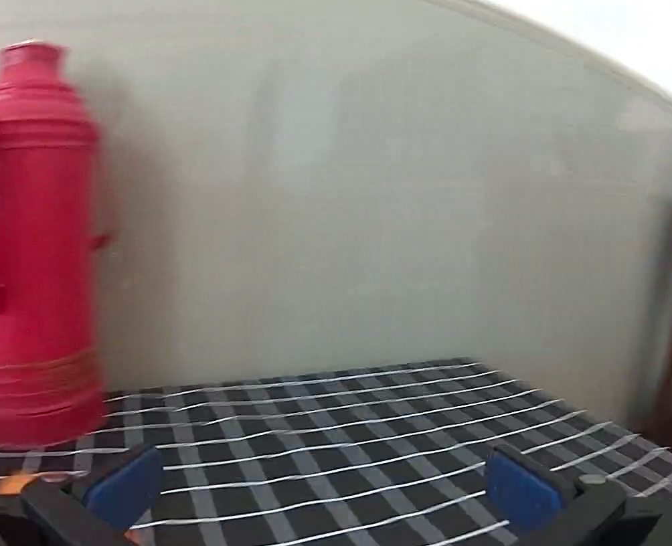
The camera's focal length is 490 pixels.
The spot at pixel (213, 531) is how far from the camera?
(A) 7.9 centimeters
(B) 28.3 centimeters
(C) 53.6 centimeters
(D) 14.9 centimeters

B

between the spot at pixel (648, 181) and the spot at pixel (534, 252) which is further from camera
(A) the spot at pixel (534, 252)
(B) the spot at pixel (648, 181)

B

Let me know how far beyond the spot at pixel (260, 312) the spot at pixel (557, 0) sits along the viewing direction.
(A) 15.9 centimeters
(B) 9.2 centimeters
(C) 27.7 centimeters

A

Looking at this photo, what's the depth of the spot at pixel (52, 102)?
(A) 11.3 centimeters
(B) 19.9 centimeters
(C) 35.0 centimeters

C

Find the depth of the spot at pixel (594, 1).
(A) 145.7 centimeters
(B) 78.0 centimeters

B

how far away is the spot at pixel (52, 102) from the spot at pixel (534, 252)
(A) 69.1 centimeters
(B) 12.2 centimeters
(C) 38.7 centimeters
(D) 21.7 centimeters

A

